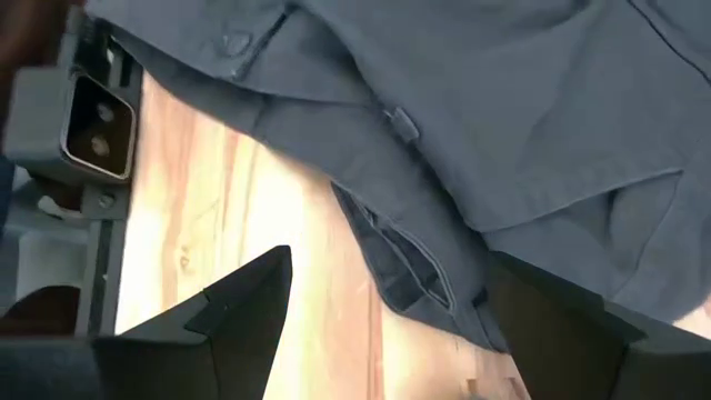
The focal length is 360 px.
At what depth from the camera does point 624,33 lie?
19.5cm

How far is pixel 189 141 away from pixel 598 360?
20.3 cm

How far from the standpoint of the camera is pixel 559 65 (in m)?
0.184

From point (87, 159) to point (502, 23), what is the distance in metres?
0.219

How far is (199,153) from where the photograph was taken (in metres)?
0.199

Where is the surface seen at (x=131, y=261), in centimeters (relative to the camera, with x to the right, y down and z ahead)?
(-11.6, 3.1, 18.4)

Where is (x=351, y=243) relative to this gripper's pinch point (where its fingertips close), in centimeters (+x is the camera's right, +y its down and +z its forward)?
(-1.3, 0.4, 8.1)

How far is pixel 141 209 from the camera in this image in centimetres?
19.1

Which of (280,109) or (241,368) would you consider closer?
(241,368)

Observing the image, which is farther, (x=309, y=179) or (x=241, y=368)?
(x=309, y=179)

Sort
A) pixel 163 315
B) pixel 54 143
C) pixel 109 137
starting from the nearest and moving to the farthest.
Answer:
pixel 163 315 → pixel 54 143 → pixel 109 137

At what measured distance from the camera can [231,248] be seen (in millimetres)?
188

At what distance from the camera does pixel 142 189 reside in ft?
0.634

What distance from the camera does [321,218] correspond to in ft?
0.634

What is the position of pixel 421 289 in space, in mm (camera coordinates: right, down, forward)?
(32, 44, 181)

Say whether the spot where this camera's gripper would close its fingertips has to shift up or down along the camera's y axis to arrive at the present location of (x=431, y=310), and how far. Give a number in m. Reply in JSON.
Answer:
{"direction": "down", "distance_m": 0.036}

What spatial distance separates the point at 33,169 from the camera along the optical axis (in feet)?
0.522

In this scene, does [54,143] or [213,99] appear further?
[213,99]

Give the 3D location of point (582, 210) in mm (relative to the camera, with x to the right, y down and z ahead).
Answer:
(109, 4, 172)

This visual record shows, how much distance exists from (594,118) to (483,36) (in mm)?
71

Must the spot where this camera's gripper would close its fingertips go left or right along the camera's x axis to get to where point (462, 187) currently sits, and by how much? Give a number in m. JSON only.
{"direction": "right", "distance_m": 0.037}

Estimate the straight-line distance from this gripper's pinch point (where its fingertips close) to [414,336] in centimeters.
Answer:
8.9

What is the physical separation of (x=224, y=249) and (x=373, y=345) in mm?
91

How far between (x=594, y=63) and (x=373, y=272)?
6.34 inches

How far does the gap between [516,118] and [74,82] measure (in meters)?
0.207

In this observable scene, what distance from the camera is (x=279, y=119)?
0.197 metres

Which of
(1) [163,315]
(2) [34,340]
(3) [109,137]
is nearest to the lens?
(2) [34,340]
